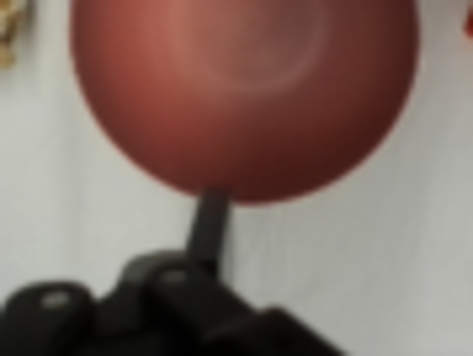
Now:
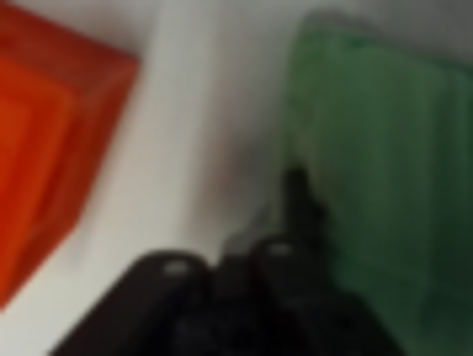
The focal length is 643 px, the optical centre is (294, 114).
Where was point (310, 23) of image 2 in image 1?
out of view
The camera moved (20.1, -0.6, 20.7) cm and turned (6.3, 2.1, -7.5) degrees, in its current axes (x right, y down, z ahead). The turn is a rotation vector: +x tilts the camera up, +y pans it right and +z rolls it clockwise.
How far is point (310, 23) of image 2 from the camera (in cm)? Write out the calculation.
In image 1: out of view, so can't triangulate
Estimated depth ≈ 16.7 cm
